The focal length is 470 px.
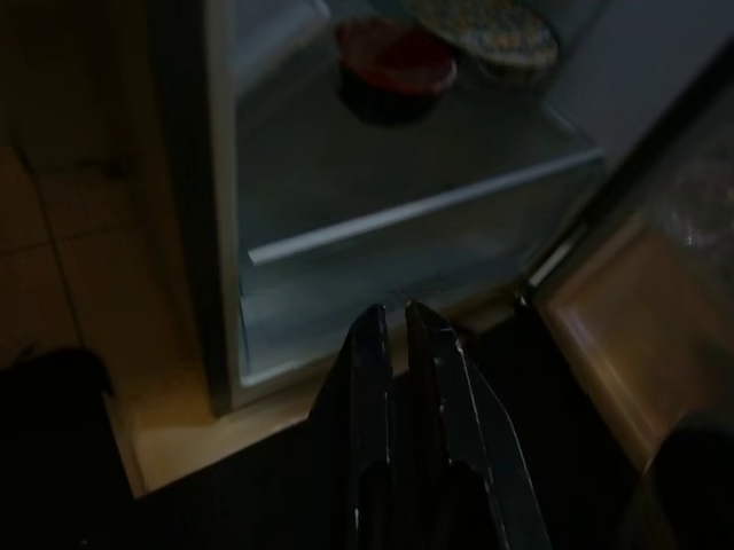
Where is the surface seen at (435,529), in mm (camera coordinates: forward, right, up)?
(69, 9, -39)

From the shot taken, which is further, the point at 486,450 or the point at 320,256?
the point at 320,256

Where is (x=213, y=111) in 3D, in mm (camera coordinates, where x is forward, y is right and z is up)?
(216, -73, 74)

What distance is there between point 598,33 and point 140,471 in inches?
27.11

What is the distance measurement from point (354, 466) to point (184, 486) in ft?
1.720

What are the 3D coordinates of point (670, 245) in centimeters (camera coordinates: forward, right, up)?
(41.2, 26.6, 2.3)

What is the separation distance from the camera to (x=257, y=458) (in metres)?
0.536

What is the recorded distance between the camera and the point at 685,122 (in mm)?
461

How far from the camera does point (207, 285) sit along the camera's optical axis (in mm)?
321

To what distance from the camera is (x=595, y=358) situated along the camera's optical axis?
62.8cm

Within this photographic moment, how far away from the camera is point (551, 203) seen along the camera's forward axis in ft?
1.816

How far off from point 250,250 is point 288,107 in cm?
14.8

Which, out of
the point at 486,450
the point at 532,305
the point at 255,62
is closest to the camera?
the point at 486,450

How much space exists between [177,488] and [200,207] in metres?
0.380

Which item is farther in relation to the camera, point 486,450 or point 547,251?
point 547,251

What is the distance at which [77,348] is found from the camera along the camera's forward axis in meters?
0.571

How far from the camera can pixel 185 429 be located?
1.777ft

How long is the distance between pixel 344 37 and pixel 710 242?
0.375 metres

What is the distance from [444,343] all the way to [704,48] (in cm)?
50.4

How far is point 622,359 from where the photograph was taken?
599 millimetres

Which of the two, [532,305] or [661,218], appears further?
[532,305]

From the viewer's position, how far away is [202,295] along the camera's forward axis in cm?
32.7

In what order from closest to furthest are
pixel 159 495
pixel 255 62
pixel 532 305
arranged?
1. pixel 255 62
2. pixel 159 495
3. pixel 532 305
